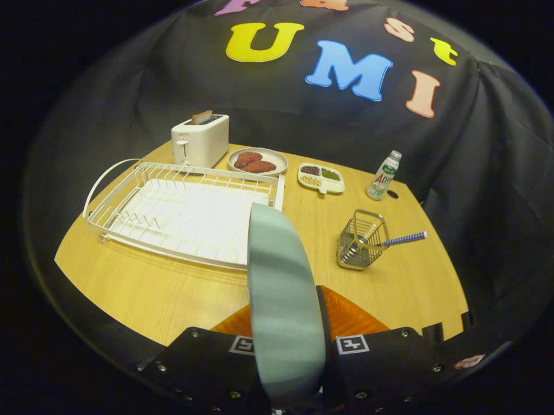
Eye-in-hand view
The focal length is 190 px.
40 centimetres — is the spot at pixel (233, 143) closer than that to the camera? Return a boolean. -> False
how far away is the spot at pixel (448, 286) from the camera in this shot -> 28.0 centimetres
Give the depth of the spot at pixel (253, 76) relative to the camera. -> 60.3 centimetres
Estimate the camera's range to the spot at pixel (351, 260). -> 32.5 centimetres
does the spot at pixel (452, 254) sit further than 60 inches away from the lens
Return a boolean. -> False
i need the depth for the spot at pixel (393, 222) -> 48.5 centimetres
